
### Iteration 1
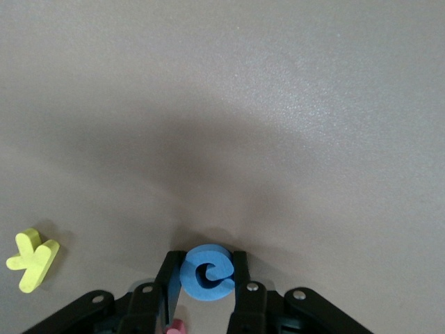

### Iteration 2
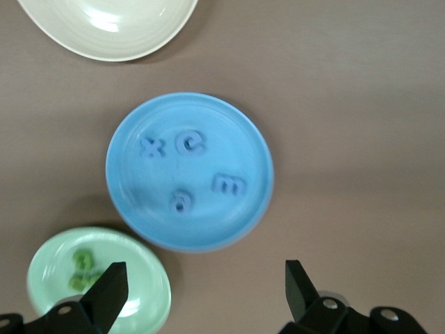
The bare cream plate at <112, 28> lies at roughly 30 cm from the camera.
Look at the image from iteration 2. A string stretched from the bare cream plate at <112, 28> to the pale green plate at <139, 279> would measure 33 cm.
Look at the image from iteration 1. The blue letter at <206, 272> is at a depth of 15 cm.
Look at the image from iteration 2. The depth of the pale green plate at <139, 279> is 39 cm.
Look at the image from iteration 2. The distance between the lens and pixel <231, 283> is 40 cm.
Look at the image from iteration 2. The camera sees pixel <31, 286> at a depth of 37 cm.
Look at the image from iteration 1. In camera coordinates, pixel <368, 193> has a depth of 14 cm.
